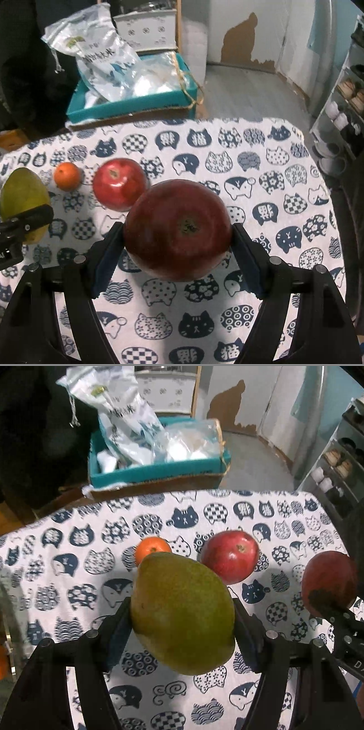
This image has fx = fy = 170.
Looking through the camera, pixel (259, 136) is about 273 mm away.
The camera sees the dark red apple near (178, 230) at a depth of 88 mm.
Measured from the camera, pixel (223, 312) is 159 mm away.
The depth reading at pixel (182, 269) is 88 mm.
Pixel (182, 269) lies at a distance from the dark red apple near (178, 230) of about 24 mm.
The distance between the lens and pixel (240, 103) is 968 mm.
